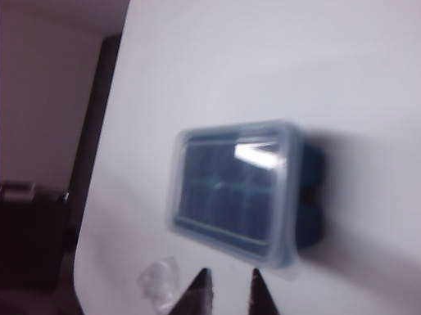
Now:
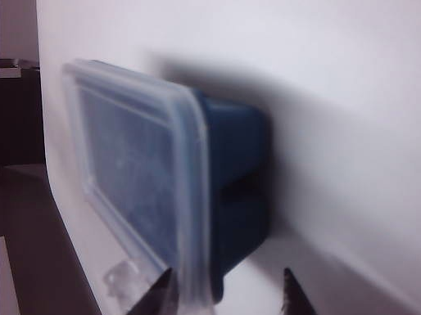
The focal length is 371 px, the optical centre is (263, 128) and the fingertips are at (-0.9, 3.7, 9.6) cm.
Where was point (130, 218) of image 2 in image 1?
[219, 223]
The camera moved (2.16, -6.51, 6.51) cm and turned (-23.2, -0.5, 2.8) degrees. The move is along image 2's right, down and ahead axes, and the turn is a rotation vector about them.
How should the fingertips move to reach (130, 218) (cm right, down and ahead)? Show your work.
In image 1: (219, 223)
Lens distortion: small
Without the rotation = (219, 223) rotated by (23.2, 0.5, -2.8) degrees = (224, 72)
Disparity in y = 72 - 218 = -146 px
Pixels from centre = 72 - 128 = -56 px
Depth = (focal length * move down - pixels from centre * move ahead) / disparity = (371 * (-6.51) - (-56) * 6.51) / (-146) = (-2415.21 - (-364.56)) / (-146) = -2050.65 / (-146) = 14.0 cm
Right of the camera = (x - centre x) * depth / focal length = (130 - 263) * 14.0 / 371 = -5.0 cm
Down from the camera = (y - centre y) * depth / focal length = (218 - 128) * 14.0 / 371 = 3.4 cm
Offset = (right, down, depth) - fingertips = (-5.0, 3.4, 14.0) - (-0.9, 3.7, 9.6) = (-4.1, -0.3, 4.4) cm
Between the fingers? no
